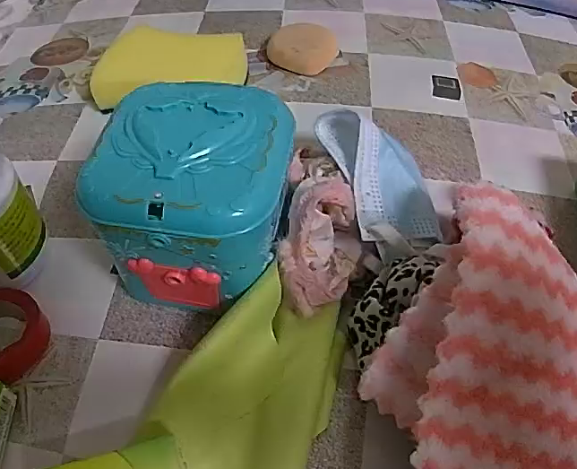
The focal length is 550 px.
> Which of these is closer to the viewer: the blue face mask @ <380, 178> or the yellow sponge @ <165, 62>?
blue face mask
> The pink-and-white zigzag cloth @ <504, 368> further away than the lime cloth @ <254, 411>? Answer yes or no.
No
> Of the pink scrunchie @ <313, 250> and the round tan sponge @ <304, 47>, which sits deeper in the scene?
round tan sponge
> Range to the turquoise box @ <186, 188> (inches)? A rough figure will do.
8
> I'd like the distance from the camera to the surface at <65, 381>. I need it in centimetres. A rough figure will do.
24
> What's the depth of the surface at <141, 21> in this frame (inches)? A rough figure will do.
17
